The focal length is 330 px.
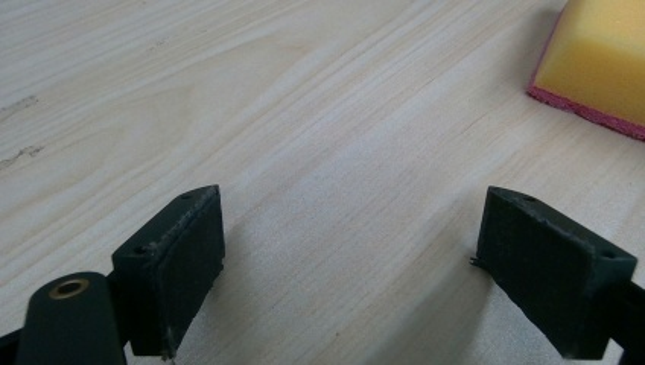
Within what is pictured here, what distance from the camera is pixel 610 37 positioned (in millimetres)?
108

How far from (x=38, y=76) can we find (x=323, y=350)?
0.537ft

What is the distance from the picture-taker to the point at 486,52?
14.8 centimetres

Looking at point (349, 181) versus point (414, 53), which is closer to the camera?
point (349, 181)

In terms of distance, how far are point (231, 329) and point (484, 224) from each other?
0.252ft

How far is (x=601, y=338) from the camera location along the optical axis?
63mm

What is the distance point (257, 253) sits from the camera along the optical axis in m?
0.11

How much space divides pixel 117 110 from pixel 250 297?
0.313ft

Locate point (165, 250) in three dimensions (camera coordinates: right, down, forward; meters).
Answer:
(-0.030, 0.013, 0.063)

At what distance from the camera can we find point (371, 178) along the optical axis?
118mm

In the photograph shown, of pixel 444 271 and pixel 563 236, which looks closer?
pixel 563 236

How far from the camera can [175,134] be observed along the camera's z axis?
0.419ft

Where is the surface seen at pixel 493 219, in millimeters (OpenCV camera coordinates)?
(44, 10, 85)

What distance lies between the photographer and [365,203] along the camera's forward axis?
4.47 inches

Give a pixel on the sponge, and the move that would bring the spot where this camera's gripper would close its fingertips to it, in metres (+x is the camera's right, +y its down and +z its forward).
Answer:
(601, 61), offset (0.085, -0.049, -0.003)

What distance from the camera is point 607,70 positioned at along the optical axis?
0.367 feet

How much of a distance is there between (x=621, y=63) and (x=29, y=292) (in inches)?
7.97

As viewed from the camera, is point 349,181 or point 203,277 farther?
point 349,181
